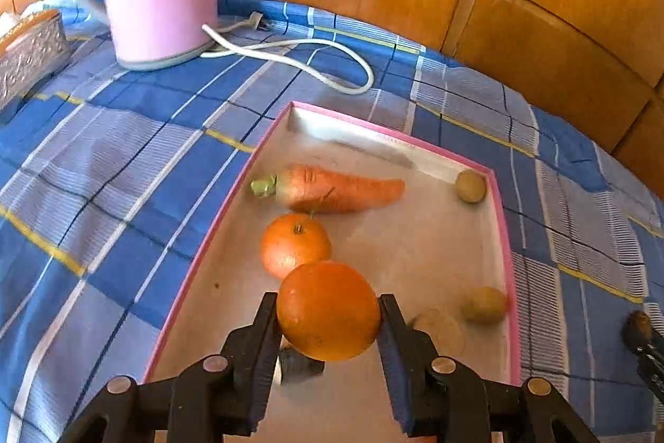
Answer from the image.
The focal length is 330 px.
Prompt: Width across the long orange carrot, please. (in inches) Number only.
Response: 1

Prompt: is the small orange fruit at (328, 312) thinner than 2 in across
Yes or no?
Response: yes

Prompt: closest to cam between the small orange fruit at (328, 312) and the blue plaid bedspread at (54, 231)?
Response: small orange fruit

